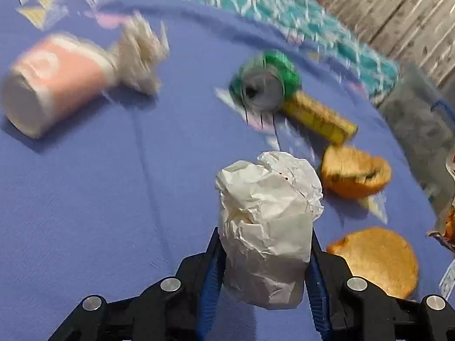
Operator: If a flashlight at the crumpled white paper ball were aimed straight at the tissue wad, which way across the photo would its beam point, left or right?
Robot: left
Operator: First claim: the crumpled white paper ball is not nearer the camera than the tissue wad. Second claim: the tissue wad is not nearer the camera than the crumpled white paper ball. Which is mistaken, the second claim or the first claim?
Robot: the first claim
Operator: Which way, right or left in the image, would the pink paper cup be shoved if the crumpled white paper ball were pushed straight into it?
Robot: left
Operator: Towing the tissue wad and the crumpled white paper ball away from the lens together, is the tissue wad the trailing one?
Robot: no
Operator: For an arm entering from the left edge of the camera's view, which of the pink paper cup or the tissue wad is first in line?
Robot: the pink paper cup
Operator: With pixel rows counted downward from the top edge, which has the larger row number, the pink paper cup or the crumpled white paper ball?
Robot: the crumpled white paper ball
